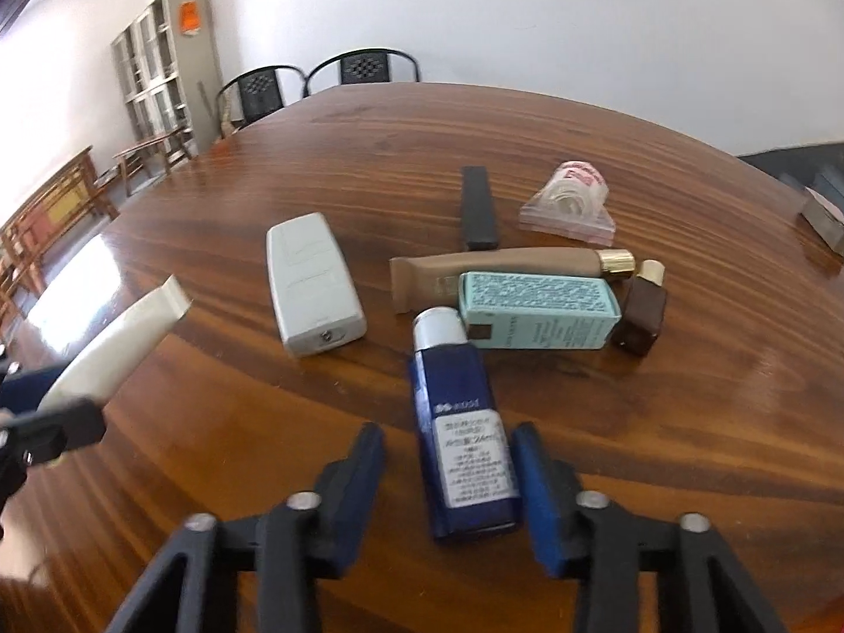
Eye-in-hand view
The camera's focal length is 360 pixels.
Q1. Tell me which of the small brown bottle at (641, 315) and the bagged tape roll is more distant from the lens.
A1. the bagged tape roll

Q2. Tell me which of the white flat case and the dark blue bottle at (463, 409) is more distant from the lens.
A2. the white flat case

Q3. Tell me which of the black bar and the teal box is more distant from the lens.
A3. the black bar

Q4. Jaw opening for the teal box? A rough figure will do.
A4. 32 mm

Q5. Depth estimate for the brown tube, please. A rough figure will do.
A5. 160 mm

